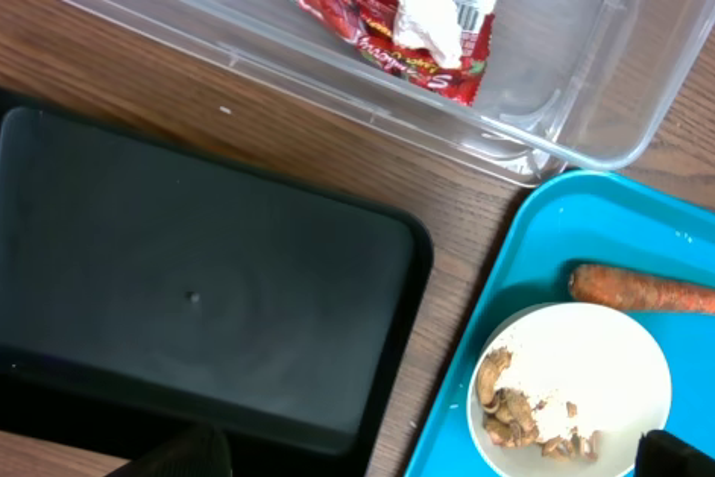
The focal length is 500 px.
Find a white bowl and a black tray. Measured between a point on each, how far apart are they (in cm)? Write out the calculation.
White bowl: pixel (614, 365), depth ≈ 30.6 cm
Black tray: pixel (175, 274), depth ≈ 30.5 cm
Gap across the image ≈ 27.9 cm
Depth gap = 30.6 - 30.5 = 0.1 cm
Straight-line distance = √(gap across the image² + depth gap²) = √(27.9² + 0.1²) = 27.9 cm
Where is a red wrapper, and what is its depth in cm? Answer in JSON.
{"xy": [465, 81], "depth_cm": 25.9}
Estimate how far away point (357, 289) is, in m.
0.312
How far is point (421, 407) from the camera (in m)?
0.334
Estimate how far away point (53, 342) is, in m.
0.310
